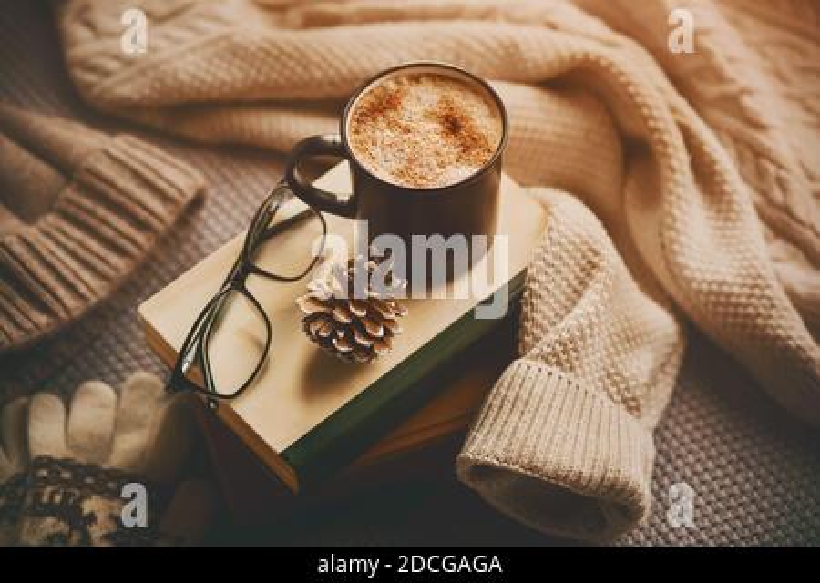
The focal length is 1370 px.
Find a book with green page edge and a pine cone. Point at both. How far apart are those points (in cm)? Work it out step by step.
Book with green page edge: pixel (321, 385), depth ≈ 66.9 cm
Pine cone: pixel (354, 310), depth ≈ 66.2 cm
Difference in the image plane ≈ 4.0 cm
Depth difference = 66.9 - 66.2 = 0.7 cm
Total distance = sqrt(difference in the image plane^2 + depth difference^2) = sqrt(4.0^2 + 0.7^2) = 4.1 cm
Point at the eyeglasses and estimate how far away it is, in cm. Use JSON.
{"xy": [241, 305], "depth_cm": 69.3}
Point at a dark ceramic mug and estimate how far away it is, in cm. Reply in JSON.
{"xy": [398, 199], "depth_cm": 64.6}
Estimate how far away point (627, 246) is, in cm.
81.1
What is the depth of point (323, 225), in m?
0.717
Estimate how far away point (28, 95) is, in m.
0.848
